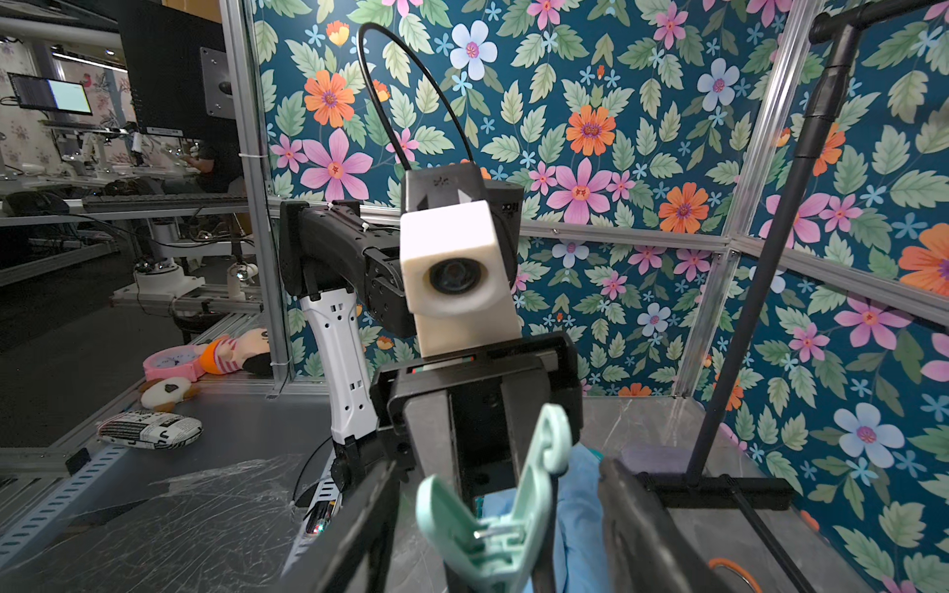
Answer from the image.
As shown by the wrist cam, the gripper reaches the green clothespin near (492, 533) in aim by moving down.
